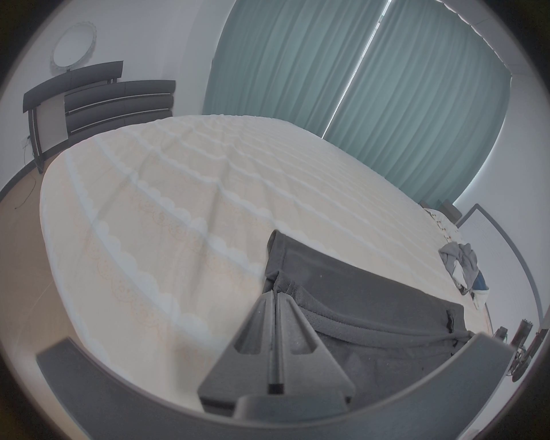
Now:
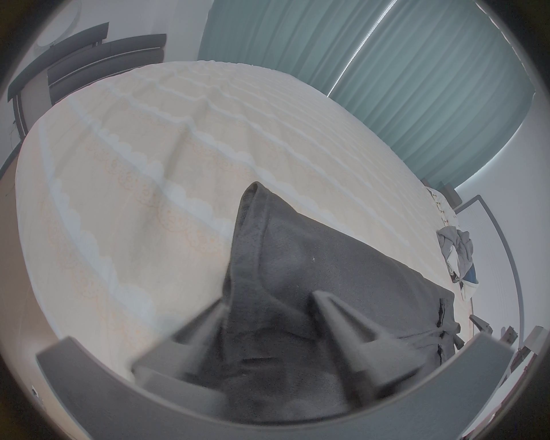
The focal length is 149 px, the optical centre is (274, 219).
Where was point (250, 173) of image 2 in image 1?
[270, 225]
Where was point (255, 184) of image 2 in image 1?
[274, 232]
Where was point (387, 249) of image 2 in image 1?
[388, 276]
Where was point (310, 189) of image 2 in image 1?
[317, 233]
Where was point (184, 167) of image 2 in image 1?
[221, 222]
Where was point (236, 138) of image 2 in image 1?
[256, 195]
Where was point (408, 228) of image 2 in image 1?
[408, 254]
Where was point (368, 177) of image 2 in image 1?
[365, 214]
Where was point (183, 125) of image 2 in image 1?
[213, 185]
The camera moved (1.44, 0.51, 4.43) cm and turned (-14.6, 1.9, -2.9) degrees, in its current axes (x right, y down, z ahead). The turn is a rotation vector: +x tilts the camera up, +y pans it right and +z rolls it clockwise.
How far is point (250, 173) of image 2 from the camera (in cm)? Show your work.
Match in image 1: (270, 225)
Lens distortion: small
Corrected for the turn = (270, 225) rotated by (14.6, -1.9, 2.9) degrees = (266, 186)
Disparity in x = 266 - 250 = 16 px
Pixels from centre = 266 - 274 = -8 px
Depth = (focal length × move right - pixels from centre × move ahead) / disparity = (149 × 1.44 - (-8) × 4.43) / 16 = (214.56 - (-35.44)) / 16 = 250 / 16 = 15.6 cm
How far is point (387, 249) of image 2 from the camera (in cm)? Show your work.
Match in image 1: (388, 276)
Lens distortion: too large to triangulate
Depth ≈ 18.8 cm
